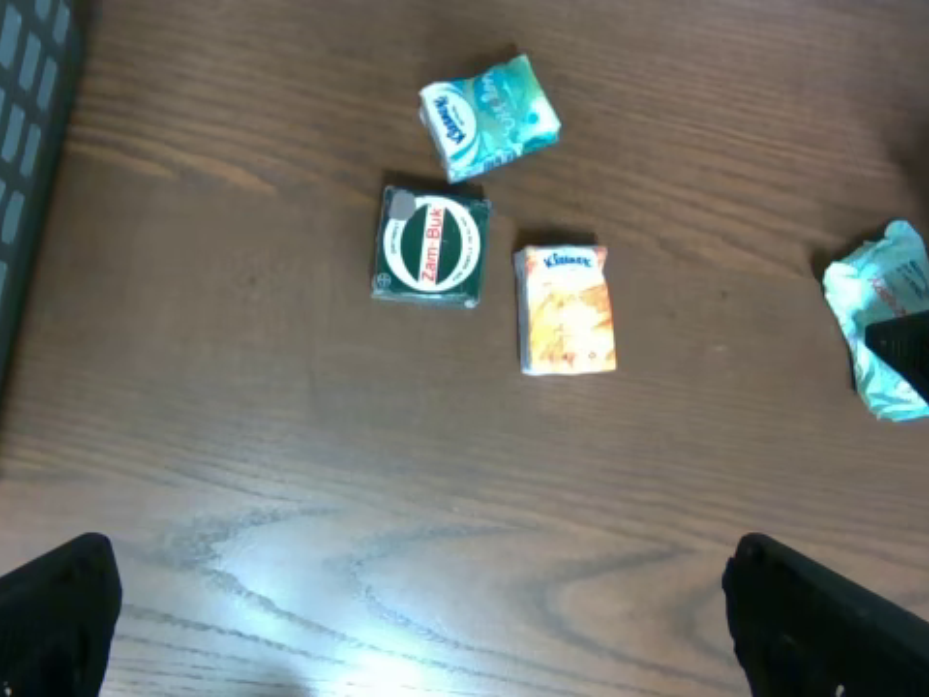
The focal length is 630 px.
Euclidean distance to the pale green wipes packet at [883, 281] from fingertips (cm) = 42
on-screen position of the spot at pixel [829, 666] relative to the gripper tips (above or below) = below
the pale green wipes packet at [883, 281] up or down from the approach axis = down
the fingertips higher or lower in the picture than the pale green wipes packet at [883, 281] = lower
